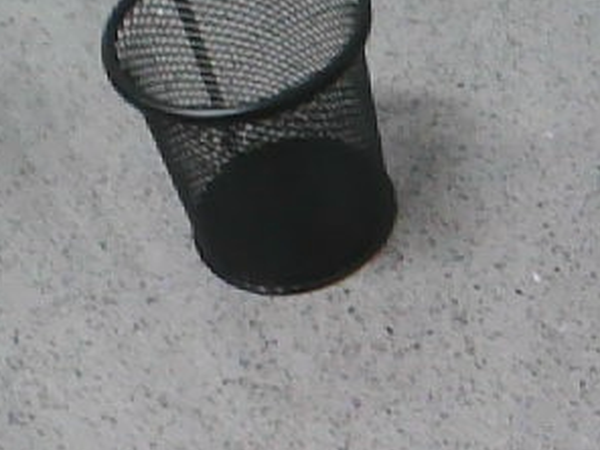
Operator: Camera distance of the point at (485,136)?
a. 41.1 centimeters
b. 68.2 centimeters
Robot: a
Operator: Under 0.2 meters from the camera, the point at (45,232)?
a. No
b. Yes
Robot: a
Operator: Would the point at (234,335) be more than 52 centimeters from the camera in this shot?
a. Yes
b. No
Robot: b
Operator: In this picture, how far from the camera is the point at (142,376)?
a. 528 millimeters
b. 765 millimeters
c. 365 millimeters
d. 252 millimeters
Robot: c
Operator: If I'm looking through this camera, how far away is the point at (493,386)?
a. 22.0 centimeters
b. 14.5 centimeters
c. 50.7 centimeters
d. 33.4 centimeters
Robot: d
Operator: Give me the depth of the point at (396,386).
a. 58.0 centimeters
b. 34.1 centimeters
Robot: b
